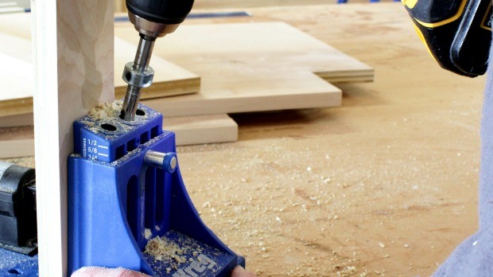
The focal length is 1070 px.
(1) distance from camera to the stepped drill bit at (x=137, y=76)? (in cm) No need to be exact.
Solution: The camera is 69 cm from the stepped drill bit at (x=137, y=76).
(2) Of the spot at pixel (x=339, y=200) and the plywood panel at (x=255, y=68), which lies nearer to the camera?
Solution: The closer one is the spot at pixel (x=339, y=200).
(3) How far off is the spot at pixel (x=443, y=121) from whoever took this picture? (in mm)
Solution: 1068 mm.
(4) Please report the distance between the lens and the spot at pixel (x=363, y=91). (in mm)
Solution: Somewhere near 1178 mm.
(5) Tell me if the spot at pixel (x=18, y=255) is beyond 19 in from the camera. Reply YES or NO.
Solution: YES
